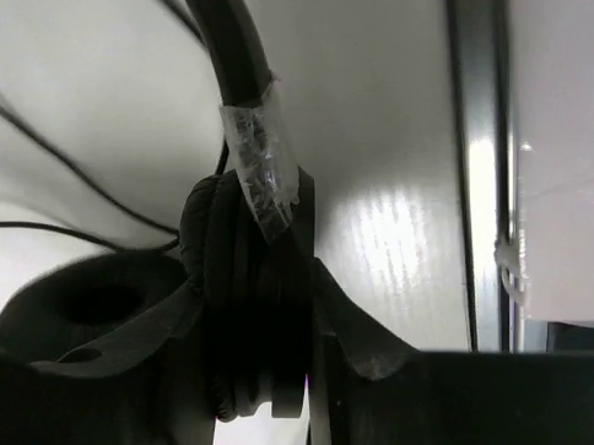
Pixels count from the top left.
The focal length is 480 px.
Q1. For my depth test, please say which of the spot at pixel [158, 399] and the spot at pixel [357, 16] is the farther object.
A1. The spot at pixel [357, 16].

Q2. How far back from the lens is the spot at pixel [61, 117]?
A2. 166 millimetres.

Q3. Determine whether the spot at pixel [447, 194] is located at a distance greater than 74 millimetres from the camera.
A3. Yes.

Q4. Which is farther from the spot the photo was taken from, the spot at pixel [290, 82] or the spot at pixel [545, 80]?
A4. The spot at pixel [290, 82].

